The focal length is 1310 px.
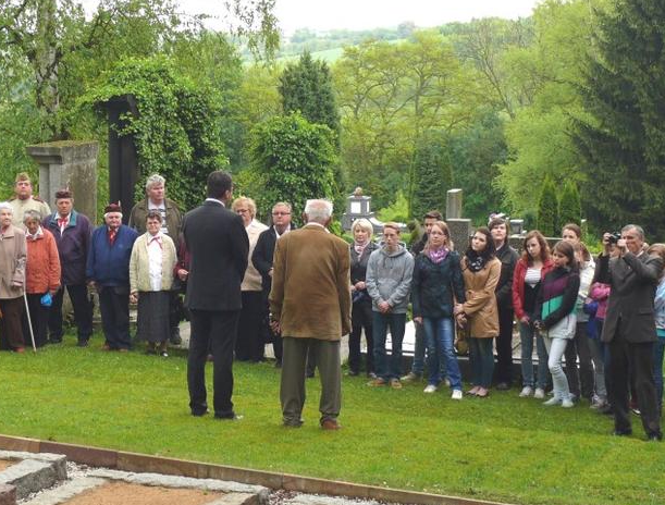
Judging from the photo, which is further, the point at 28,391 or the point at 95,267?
the point at 95,267

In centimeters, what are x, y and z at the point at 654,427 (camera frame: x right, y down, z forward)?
(249, 135, 1034)

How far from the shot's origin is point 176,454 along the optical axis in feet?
29.5

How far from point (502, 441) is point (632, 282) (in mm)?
1581

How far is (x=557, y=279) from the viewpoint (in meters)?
11.9

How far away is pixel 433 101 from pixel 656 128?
29.5 m

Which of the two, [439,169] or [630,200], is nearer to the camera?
[630,200]

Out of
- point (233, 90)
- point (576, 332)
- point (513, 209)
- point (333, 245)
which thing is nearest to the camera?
point (333, 245)

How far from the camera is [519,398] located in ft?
40.4

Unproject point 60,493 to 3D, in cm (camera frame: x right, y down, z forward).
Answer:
(-169, 150, 810)

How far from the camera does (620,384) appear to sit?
1051cm

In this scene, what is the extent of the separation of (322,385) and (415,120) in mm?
31634

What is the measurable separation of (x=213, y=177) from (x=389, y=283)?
2.93m

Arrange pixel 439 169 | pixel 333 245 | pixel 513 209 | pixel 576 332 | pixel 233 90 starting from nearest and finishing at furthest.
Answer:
1. pixel 333 245
2. pixel 576 332
3. pixel 233 90
4. pixel 513 209
5. pixel 439 169

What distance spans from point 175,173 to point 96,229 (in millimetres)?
1933

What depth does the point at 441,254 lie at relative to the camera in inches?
485

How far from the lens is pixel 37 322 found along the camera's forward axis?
13788mm

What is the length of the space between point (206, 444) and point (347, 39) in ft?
26.3

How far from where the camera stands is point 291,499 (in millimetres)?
8371

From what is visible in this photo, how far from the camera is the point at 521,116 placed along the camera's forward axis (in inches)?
1136

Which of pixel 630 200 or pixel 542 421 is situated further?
pixel 630 200

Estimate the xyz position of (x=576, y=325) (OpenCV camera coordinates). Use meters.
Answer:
(2.18, 0.66, 11.96)

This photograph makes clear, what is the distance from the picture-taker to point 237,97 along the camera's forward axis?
1810cm
